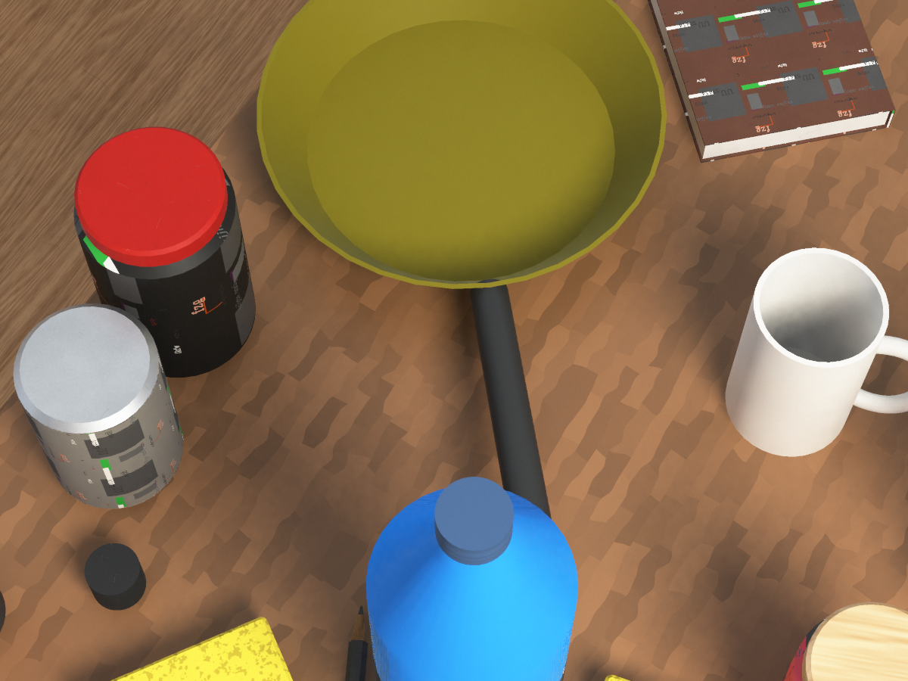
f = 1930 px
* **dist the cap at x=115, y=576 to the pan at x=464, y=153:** 0.333 meters.
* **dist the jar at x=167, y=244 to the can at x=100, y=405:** 0.088 meters.
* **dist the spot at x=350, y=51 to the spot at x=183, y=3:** 1.018 meters.
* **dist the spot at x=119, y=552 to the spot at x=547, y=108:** 0.378 meters.
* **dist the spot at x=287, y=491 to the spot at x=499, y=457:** 0.129 meters.
